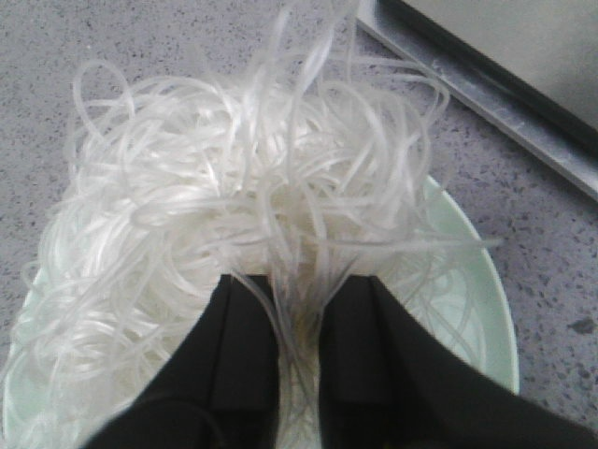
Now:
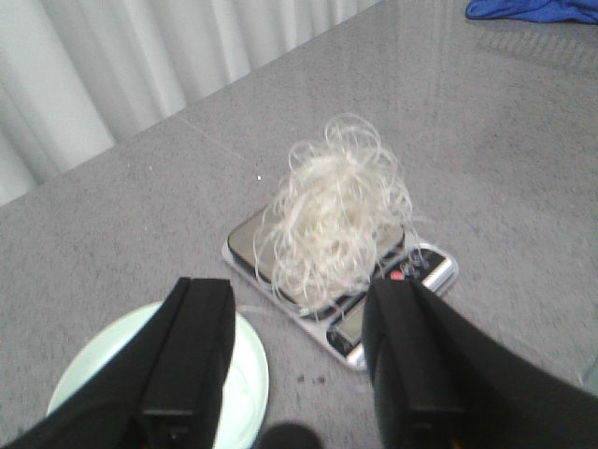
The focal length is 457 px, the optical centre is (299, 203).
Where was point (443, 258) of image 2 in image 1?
out of view
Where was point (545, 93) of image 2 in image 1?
out of view
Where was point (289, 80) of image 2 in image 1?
out of view
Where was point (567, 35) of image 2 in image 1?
out of view
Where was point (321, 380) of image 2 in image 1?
out of view
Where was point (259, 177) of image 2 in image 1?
out of view
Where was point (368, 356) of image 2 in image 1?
on the gripper
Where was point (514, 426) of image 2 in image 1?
on the gripper
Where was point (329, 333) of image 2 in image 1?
out of view
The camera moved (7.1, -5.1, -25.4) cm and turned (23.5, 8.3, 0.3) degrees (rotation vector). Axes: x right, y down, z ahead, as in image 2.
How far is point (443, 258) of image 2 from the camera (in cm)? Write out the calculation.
Match in image 1: out of view, so can't triangulate
Depth ≈ 43.3 cm
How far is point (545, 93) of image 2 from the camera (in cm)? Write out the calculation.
Match in image 1: out of view, so can't triangulate
Depth ≈ 63.7 cm
